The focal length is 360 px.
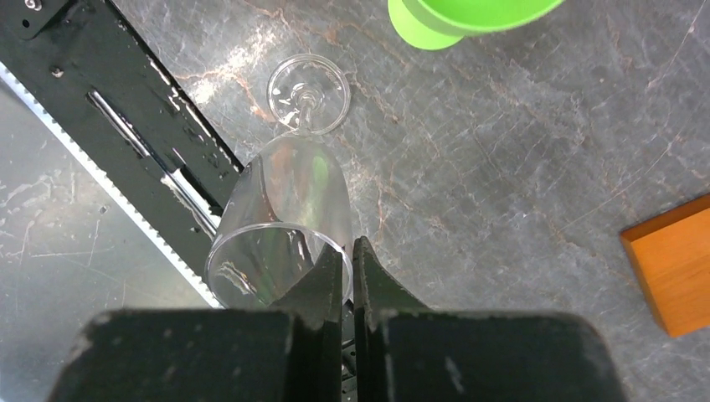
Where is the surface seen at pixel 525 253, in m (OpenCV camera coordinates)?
(0.168, 0.050, 0.353)

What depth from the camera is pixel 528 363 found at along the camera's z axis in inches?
1.23

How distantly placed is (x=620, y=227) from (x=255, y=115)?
354mm

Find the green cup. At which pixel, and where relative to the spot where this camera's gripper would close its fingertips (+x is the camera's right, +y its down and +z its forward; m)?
(453, 16), offset (0.043, -0.093, -0.002)

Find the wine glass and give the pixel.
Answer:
(281, 217)

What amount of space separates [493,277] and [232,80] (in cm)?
31.1

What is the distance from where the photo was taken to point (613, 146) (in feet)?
1.028

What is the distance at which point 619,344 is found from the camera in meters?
0.380

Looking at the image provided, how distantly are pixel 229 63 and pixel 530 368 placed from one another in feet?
1.102

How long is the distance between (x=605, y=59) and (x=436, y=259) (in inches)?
8.78

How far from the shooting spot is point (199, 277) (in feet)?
1.262

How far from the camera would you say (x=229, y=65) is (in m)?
0.314

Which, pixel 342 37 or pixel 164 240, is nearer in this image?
pixel 342 37

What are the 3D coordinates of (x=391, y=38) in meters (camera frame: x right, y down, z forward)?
(0.032, -0.135, 0.298)

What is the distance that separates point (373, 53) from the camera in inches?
11.90

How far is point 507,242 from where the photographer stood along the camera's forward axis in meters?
0.350

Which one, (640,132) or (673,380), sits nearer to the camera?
(640,132)

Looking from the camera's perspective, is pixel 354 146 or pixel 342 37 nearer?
pixel 342 37

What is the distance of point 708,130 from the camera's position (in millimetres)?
304
